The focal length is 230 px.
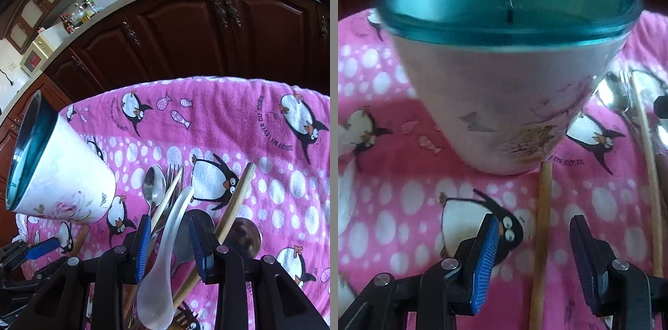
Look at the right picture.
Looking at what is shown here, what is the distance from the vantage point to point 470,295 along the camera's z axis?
6.7cm

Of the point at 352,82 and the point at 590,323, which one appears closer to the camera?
the point at 590,323

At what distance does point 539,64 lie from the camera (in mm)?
64

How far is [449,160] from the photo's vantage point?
161 millimetres

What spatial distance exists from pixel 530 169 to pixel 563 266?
0.220ft

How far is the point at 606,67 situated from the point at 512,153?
65mm

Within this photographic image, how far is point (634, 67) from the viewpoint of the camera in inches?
8.07

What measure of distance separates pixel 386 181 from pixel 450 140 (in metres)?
0.06

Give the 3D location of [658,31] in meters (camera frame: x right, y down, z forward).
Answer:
(0.179, -0.162, 0.193)

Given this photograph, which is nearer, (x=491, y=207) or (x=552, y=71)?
(x=552, y=71)

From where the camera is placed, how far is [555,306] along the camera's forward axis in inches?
4.48

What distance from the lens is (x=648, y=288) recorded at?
56mm

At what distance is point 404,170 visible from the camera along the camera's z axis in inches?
6.15

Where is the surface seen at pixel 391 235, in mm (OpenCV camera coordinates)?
(-74, 45, 134)

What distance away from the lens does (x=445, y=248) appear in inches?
5.17

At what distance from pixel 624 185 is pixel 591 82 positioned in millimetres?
98

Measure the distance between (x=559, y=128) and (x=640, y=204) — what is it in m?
0.09

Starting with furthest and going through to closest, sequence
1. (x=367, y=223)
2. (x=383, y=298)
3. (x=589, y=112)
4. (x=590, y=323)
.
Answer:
(x=589, y=112) → (x=367, y=223) → (x=590, y=323) → (x=383, y=298)

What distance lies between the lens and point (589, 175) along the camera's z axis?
15.4cm

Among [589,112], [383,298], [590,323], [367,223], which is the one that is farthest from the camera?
[589,112]

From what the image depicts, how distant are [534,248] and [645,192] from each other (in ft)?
0.30

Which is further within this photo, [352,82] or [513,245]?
[352,82]

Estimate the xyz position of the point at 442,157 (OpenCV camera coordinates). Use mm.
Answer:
(-44, -5, 162)
